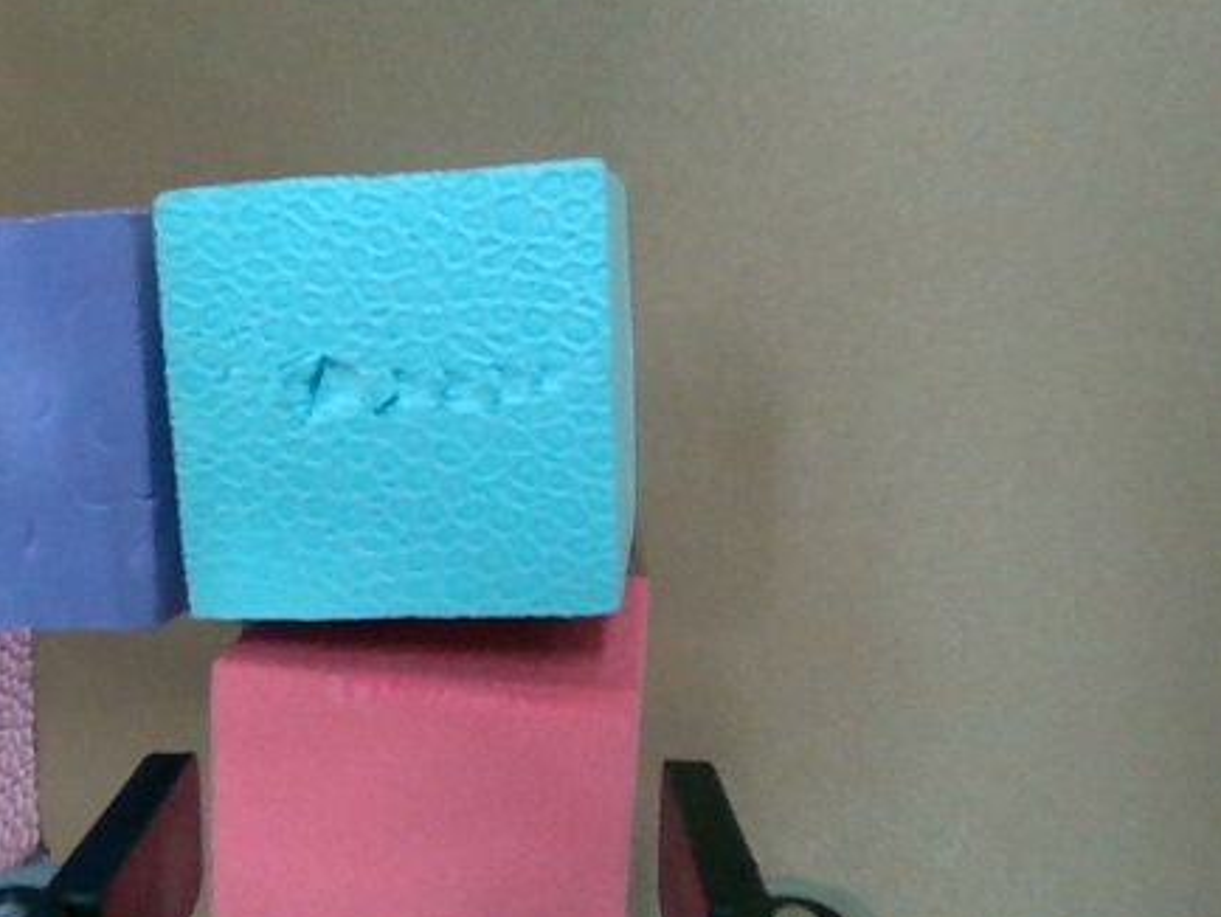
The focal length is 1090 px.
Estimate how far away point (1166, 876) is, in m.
0.193
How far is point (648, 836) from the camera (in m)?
0.205
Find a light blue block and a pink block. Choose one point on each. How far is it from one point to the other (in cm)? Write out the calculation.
Light blue block: at (398, 353), depth ≈ 14.0 cm
Pink block: at (423, 780), depth ≈ 14.2 cm
Gap in the image plane ≈ 5.6 cm
Depth gap = 14.2 - 14.0 = 0.2 cm
Distance = sqrt(gap in the image plane^2 + depth gap^2) = sqrt(5.6^2 + 0.2^2) = 5.6 cm
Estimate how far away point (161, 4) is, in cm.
19.8
